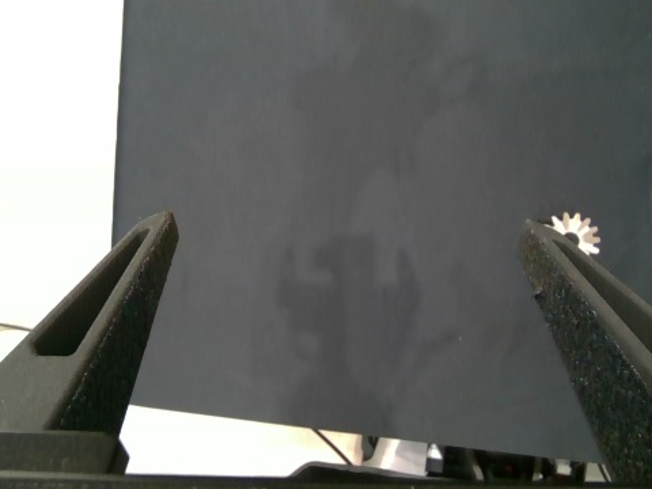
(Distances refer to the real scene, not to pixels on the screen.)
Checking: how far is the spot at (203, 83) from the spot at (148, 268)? A straight line from the spot at (203, 83) to the spot at (148, 268) would be 37.7 centimeters long.
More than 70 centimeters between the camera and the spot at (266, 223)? no
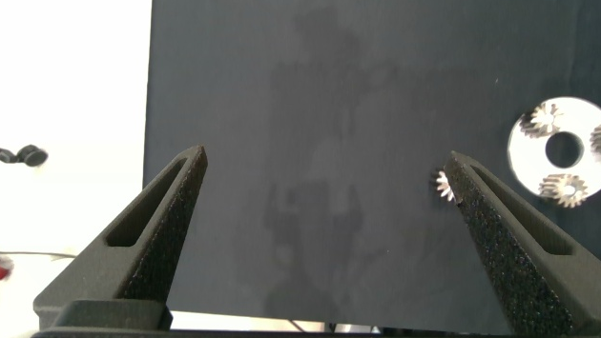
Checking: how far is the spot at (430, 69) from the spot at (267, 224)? A straight line from the spot at (430, 69) to the spot at (267, 224) would be 31.7 centimeters long.
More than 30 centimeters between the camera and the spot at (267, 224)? yes
